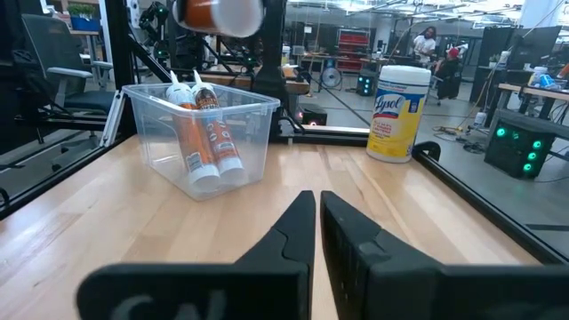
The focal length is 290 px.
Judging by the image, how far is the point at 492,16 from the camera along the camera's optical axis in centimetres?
396.2

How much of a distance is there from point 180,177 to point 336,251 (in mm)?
437

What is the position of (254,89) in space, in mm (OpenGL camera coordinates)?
(-69, 172, -695)

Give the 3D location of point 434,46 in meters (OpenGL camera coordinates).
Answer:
(2.226, 1.678, -4.209)

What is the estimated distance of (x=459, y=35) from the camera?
4.143 metres

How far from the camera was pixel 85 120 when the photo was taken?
75.1cm

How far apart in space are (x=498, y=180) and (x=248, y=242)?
2.699 metres

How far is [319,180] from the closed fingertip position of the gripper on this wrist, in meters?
0.447

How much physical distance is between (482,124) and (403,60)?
154.9cm

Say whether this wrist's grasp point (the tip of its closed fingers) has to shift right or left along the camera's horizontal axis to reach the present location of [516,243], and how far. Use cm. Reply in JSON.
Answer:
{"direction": "right", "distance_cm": 32.9}

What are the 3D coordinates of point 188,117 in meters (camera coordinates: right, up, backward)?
(-0.131, 0.059, -0.399)

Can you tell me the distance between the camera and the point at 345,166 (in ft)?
2.036

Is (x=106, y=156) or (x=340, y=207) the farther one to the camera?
(x=106, y=156)

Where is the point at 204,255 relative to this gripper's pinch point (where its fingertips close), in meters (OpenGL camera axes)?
(-0.105, -0.095, -0.234)

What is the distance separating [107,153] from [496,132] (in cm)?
307.3

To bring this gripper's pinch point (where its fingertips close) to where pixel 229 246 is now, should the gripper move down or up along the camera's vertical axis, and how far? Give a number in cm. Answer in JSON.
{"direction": "down", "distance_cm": 9.0}

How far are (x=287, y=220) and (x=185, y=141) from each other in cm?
38.0

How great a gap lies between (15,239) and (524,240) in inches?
27.01

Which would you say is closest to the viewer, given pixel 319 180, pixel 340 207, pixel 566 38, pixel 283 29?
pixel 340 207

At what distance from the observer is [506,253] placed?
1.266ft

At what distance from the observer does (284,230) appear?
73 mm

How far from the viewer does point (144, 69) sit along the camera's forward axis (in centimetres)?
70.8

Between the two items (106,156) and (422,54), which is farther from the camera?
(422,54)

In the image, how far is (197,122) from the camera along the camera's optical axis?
1.341 feet

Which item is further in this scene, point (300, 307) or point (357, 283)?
point (357, 283)

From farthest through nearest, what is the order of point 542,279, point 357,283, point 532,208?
point 532,208 → point 357,283 → point 542,279

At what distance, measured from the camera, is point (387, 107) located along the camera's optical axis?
617 mm
